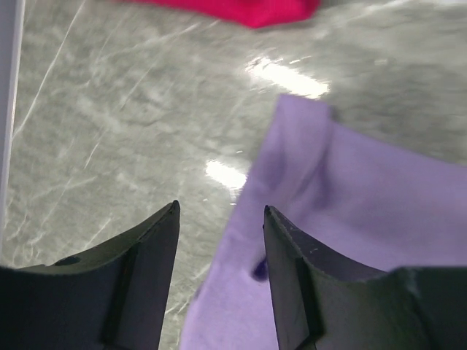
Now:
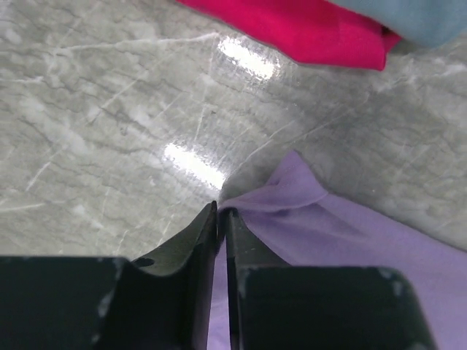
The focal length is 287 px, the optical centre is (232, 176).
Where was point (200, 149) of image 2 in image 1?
[198, 111]
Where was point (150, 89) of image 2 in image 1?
[159, 73]
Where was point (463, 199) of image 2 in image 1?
[407, 112]
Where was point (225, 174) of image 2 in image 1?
[218, 128]
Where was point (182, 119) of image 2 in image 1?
[183, 91]
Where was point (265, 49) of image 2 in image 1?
[232, 27]
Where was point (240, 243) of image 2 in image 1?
on the gripper
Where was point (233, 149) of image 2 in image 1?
[222, 106]
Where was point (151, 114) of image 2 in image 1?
[161, 92]
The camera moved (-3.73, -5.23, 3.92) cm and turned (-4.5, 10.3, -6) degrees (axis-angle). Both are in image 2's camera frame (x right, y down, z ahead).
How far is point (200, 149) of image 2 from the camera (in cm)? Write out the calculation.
Match in image 1: (198, 111)
Lens distortion: small
Without the rotation = (198, 111) rotated by (4.5, -10.3, 6) degrees = (151, 78)
Disparity in y = 78 - 149 = -71 px
Pixels from centre = 78 - 176 = -98 px
Depth = (focal length * move down - pixels from centre * move ahead) / disparity = (287 * (-5.23) - (-98) * 3.92) / (-71) = (-1501.01 - (-384.16)) / (-71) = -1116.85 / (-71) = 15.7 cm
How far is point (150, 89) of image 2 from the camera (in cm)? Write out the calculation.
Match in image 1: (159, 73)
Lens distortion: small
Without the rotation = (159, 73) rotated by (4.5, -10.3, 6) degrees = (111, 28)
Disparity in y = 28 - 89 = -61 px
Pixels from centre = 28 - 176 = -148 px
Depth = (focal length * move down - pixels from centre * move ahead) / disparity = (287 * (-5.23) - (-148) * 3.92) / (-61) = (-1501.01 - (-580.16)) / (-61) = -920.85 / (-61) = 15.1 cm
